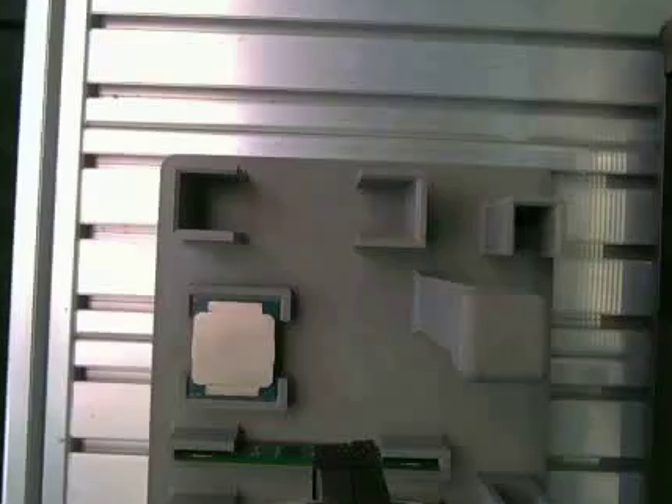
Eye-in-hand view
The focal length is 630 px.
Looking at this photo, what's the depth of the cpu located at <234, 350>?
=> The distance between the lens and the cpu located at <234, 350> is 327 mm.
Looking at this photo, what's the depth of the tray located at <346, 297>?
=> The distance between the lens and the tray located at <346, 297> is 344 mm.
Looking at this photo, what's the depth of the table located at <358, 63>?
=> The distance between the lens and the table located at <358, 63> is 350 mm.
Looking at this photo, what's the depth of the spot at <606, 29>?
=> The distance between the lens and the spot at <606, 29> is 354 mm.
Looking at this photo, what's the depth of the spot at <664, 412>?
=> The distance between the lens and the spot at <664, 412> is 341 mm.
